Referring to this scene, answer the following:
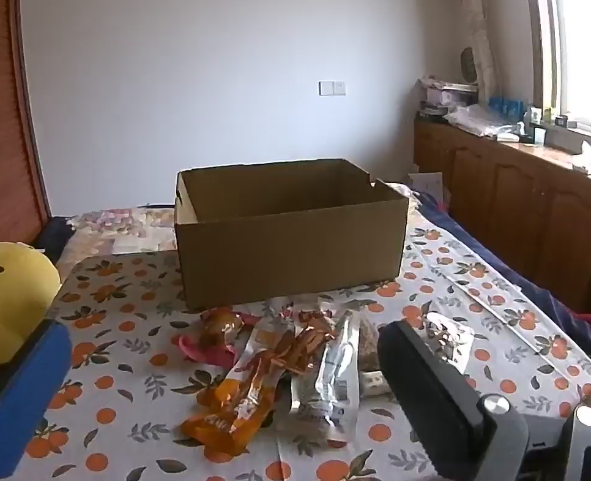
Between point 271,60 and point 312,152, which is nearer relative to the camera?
point 271,60

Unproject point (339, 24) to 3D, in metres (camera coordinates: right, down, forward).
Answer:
(0.319, -1.302, 2.026)

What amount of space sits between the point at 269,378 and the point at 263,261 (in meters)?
0.16

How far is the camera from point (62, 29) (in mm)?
1636

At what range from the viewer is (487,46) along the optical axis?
6.075 ft

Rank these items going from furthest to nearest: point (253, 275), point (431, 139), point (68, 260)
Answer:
point (431, 139) > point (68, 260) > point (253, 275)

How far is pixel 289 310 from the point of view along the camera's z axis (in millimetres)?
434

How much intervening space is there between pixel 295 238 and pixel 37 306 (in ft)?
1.68

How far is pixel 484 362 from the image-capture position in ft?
1.24

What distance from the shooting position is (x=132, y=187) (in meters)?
2.16

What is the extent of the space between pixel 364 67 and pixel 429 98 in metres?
0.46

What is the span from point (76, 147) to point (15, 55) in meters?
1.17

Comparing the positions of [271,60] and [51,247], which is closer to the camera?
[51,247]

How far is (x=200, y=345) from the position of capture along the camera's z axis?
382 mm

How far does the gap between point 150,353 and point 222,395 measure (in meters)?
0.12

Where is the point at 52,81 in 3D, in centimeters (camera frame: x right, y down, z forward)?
(-141.9, -95.7, 175.4)

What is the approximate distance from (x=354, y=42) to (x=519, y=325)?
213.0cm

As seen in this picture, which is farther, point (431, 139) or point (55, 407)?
point (431, 139)

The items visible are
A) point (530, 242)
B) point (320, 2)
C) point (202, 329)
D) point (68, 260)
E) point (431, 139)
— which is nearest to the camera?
point (202, 329)

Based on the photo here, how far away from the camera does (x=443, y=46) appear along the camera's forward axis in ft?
7.27

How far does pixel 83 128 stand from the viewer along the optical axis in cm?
192.9

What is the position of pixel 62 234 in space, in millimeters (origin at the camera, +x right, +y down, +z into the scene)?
(-779, -12, 1090)

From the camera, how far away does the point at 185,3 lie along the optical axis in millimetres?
1774
